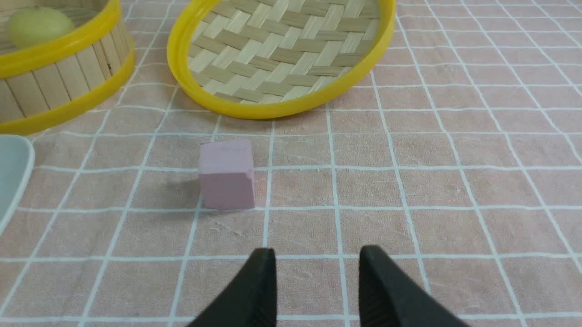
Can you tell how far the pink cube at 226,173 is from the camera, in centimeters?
About 26.5 centimeters
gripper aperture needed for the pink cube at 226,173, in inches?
About 1.4 inches
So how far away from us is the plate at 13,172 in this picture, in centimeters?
About 29.7 centimeters
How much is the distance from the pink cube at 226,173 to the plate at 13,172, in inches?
About 6.3 inches
